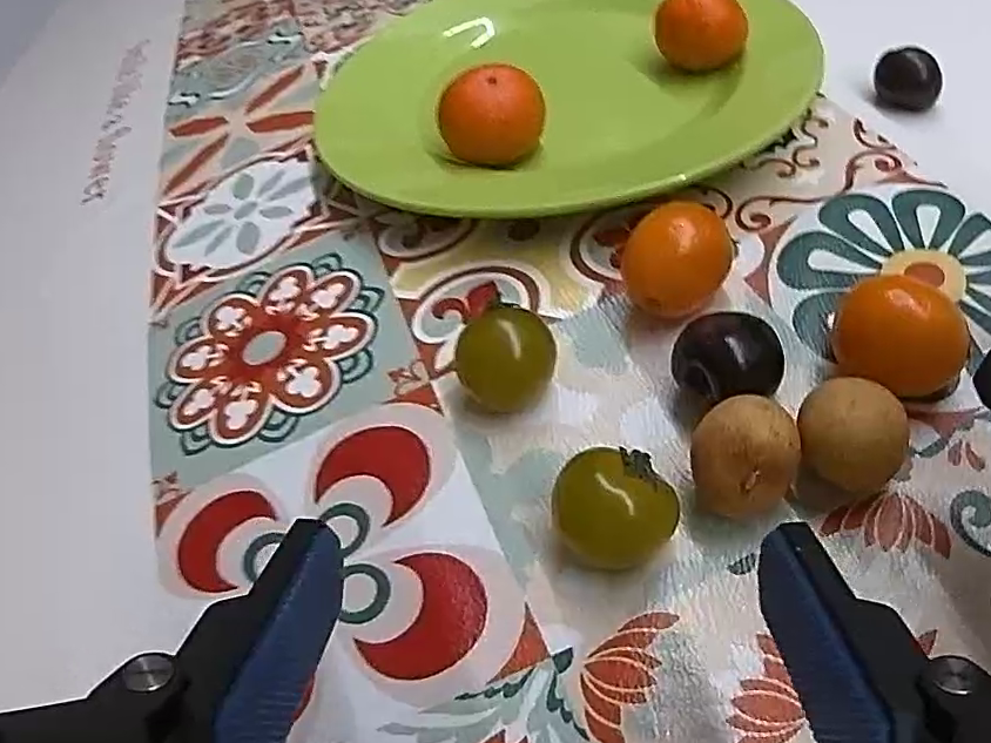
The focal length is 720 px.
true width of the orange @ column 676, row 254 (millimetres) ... 35
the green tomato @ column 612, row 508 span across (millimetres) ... 24
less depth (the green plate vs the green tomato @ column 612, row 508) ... green tomato
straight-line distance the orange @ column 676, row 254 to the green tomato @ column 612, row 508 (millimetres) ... 78
